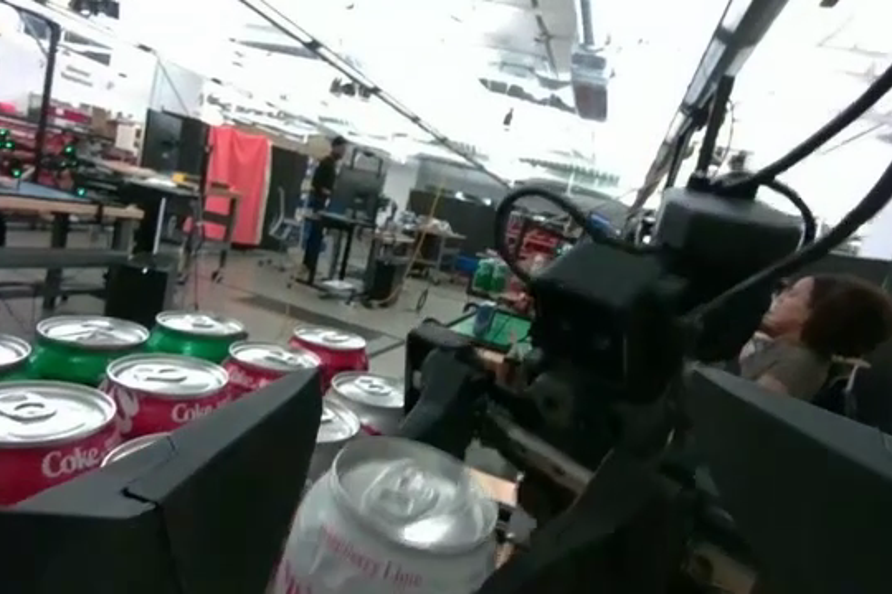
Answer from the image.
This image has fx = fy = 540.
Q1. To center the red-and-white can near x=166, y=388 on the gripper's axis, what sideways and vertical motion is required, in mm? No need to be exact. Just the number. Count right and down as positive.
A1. -146, 66

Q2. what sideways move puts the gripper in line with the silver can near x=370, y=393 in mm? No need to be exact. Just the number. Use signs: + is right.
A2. -62

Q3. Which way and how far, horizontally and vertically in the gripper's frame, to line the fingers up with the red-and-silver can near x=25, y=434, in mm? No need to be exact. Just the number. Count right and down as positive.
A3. -160, 50

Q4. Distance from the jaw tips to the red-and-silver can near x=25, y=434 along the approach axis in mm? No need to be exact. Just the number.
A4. 58

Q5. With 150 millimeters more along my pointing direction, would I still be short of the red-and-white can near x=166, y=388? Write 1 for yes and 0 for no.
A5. 0

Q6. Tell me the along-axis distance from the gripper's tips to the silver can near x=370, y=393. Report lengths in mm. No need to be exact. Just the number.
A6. 172

